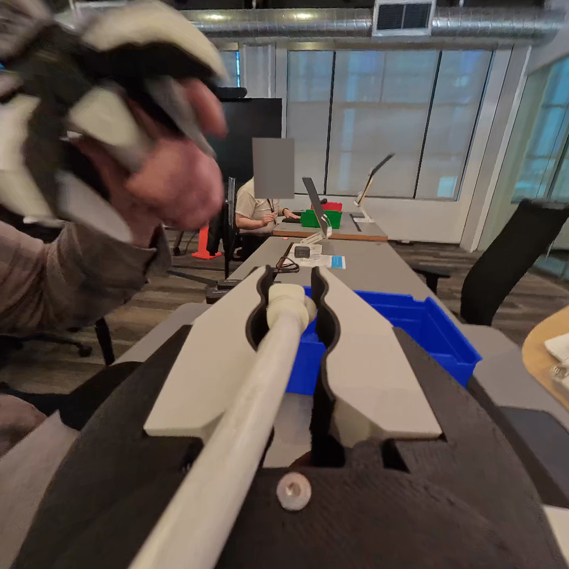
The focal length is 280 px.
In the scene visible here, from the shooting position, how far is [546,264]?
386.5 cm

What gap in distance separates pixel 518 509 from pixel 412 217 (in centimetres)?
553.1

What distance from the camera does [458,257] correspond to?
14.046 ft

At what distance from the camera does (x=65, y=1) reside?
3.951 metres

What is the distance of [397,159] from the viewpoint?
475.2 centimetres

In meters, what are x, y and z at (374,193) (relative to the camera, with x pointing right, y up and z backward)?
(1.583, 1.561, -4.955)

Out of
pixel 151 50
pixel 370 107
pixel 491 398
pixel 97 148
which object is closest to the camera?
pixel 151 50

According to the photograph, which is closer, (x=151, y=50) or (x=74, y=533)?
(x=74, y=533)

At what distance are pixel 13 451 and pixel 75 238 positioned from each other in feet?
0.854

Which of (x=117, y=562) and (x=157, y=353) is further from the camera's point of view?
(x=157, y=353)

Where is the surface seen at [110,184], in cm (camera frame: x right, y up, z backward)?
(-11.4, 6.5, -19.3)

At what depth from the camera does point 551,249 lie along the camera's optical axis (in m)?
4.334

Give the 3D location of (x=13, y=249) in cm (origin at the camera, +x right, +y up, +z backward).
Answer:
(-32.2, 4.0, -34.9)

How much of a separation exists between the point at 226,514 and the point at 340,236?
188.4 cm

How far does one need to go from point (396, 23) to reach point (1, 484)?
4875mm

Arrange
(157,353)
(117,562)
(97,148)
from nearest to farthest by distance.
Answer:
(117,562) < (157,353) < (97,148)

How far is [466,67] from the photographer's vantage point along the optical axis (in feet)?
13.935

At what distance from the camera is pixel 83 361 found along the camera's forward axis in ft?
5.519

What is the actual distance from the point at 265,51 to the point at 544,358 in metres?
5.268

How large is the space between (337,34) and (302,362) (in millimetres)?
4720

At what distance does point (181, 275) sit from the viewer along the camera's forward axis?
3142 millimetres

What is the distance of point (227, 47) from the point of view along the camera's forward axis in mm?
4416
